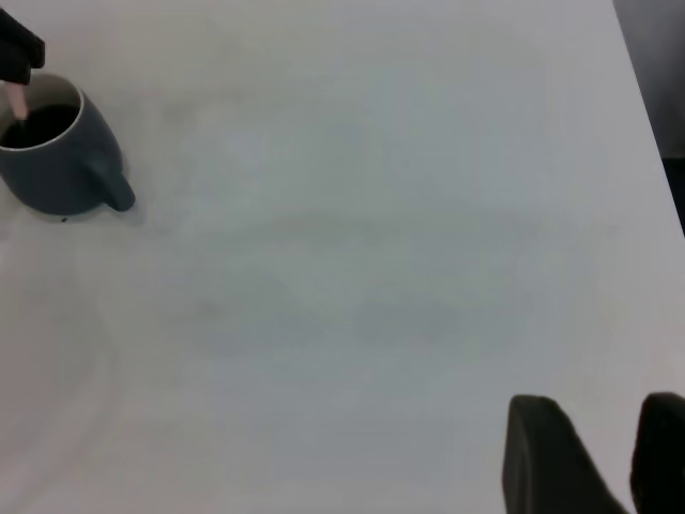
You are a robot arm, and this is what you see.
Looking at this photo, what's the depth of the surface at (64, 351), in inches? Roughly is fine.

20 in

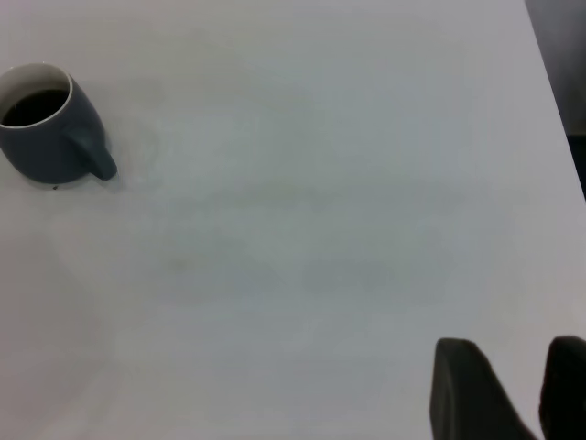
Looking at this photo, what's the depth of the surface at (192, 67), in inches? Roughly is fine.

25 in

